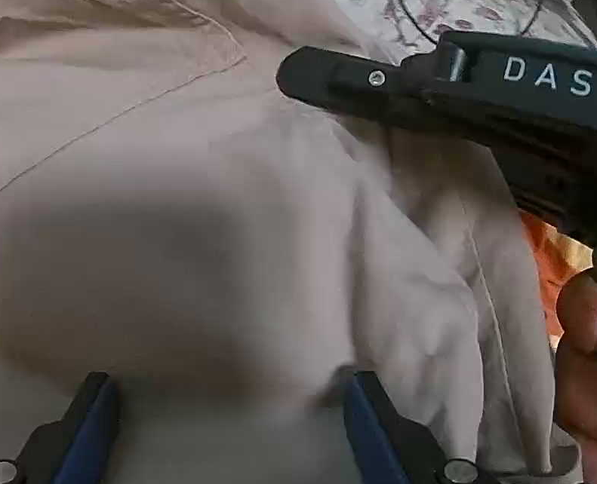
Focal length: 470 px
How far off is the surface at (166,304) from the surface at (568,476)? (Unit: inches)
The distance is about 5 in.
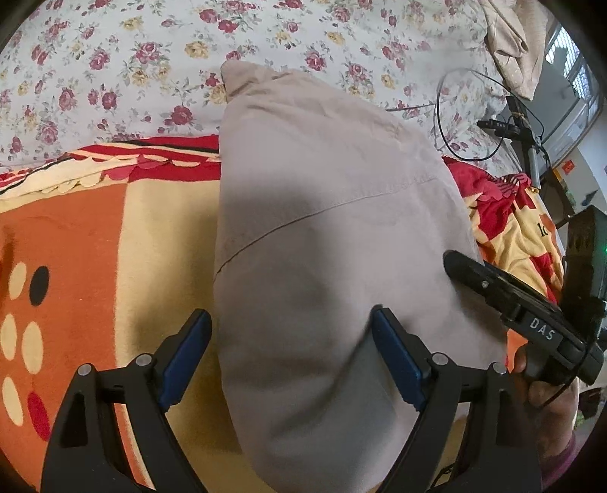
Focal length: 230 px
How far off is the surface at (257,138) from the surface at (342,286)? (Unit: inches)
The distance is about 5 in.
